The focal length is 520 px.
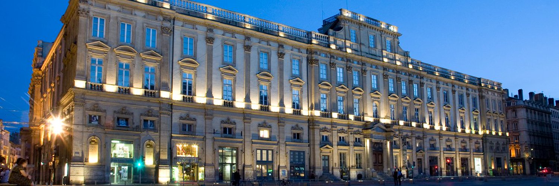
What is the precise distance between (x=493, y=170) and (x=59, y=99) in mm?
59804

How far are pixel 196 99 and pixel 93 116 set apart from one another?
29.1ft

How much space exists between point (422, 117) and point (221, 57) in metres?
31.4

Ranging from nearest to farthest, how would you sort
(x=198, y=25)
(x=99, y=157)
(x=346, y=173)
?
(x=99, y=157), (x=198, y=25), (x=346, y=173)

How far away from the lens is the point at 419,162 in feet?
212

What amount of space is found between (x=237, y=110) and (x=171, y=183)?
10.2 m

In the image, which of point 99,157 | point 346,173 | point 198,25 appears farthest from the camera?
point 346,173

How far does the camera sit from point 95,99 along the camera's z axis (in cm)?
3847

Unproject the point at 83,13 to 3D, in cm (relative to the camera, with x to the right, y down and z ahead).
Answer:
(-1468, -596, 3869)

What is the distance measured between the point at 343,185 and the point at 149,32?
20167mm

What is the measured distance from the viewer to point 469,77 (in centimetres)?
7775

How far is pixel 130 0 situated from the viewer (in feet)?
135

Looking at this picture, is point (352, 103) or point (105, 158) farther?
point (352, 103)

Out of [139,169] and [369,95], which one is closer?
[139,169]

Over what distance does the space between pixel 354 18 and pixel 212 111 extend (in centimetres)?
2288

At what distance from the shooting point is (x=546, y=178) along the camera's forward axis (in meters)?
58.0

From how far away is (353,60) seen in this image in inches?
2301

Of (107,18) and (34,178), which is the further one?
(34,178)

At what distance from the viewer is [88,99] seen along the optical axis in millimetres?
38125

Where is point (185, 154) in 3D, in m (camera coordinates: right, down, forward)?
(-7.85, 5.10, 42.91)

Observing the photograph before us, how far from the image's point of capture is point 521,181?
2154 inches

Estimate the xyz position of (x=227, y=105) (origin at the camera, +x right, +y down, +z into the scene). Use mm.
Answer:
(-4616, 1150, 46156)

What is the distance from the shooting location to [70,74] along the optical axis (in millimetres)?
41406
